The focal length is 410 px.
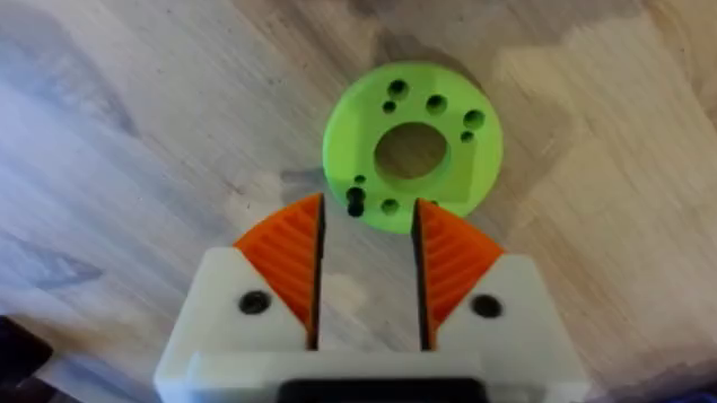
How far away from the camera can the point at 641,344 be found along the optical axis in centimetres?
27.8

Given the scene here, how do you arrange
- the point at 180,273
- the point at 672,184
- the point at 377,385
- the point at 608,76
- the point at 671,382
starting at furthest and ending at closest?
the point at 671,382 > the point at 180,273 > the point at 672,184 > the point at 608,76 > the point at 377,385

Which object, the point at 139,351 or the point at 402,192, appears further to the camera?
the point at 139,351

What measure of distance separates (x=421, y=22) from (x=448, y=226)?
0.096 meters

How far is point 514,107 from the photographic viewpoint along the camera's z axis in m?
0.208

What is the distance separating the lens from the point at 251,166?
22.8 cm

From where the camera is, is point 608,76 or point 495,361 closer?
point 495,361

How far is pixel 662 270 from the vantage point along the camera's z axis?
250 millimetres

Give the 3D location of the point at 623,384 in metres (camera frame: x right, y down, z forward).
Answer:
(0.191, 0.132, 0.296)

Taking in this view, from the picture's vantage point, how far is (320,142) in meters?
0.220

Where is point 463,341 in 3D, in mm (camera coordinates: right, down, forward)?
(32, 43, 126)

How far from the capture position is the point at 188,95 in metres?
0.211

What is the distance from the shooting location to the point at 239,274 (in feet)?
0.503

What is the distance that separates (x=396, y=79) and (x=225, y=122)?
0.094 metres

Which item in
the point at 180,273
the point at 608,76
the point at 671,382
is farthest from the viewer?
the point at 671,382

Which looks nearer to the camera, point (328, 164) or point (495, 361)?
point (495, 361)

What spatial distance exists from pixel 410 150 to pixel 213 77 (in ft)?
0.348

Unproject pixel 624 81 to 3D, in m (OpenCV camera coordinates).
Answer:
(0.131, -0.059, 0.200)

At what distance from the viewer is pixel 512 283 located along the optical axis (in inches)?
6.03

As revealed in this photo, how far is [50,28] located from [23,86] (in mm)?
36

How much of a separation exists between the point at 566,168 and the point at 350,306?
154 millimetres

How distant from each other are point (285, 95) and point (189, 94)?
4.9cm

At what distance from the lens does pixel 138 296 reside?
27.4cm
